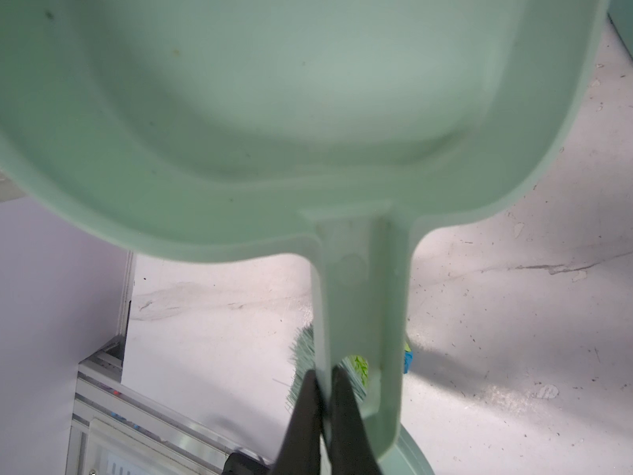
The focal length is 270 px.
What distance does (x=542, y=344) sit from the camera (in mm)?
210

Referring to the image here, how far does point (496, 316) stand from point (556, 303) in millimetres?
44

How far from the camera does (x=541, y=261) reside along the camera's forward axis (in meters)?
0.203

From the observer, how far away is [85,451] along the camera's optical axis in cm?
36.3

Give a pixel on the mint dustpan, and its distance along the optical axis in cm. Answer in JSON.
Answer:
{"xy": [283, 103], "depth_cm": 8.6}

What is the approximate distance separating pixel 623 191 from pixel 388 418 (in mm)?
235

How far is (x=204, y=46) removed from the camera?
0.075 meters

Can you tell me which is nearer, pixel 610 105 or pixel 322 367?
pixel 322 367

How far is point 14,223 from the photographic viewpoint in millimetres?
247

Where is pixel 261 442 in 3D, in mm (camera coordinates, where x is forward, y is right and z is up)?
(292, -58, -206)

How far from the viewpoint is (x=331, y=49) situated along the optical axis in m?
0.083

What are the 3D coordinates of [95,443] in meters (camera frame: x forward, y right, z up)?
(0.356, -0.282, -0.247)

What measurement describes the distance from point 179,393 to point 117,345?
5.37 inches

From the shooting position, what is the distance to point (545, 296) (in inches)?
8.07

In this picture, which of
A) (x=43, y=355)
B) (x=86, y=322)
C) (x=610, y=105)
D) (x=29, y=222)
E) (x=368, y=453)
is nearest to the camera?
(x=368, y=453)

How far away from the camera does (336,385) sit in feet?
0.268

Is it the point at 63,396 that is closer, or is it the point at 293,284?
the point at 293,284
